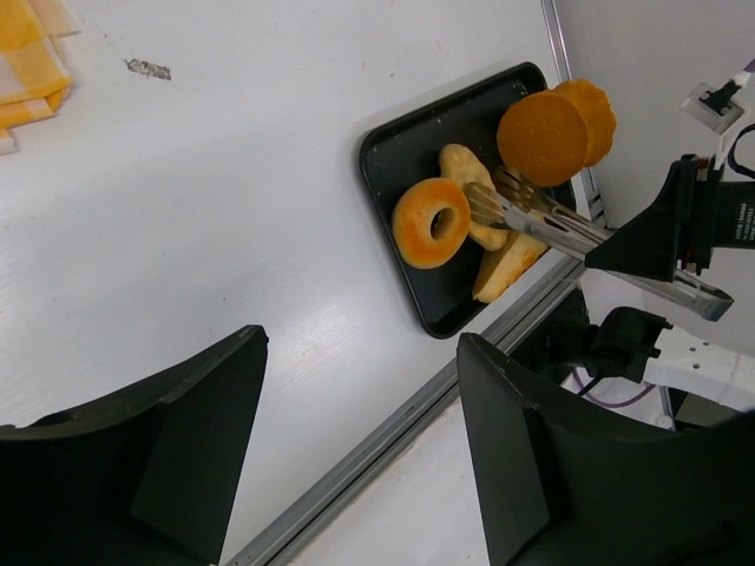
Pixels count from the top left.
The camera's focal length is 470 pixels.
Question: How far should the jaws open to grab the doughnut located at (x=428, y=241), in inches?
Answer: 3.4 in

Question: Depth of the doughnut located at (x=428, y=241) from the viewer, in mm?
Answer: 475 mm

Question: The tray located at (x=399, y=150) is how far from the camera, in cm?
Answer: 49.5 cm

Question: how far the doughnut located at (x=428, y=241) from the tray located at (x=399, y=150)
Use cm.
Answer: 10.5 cm

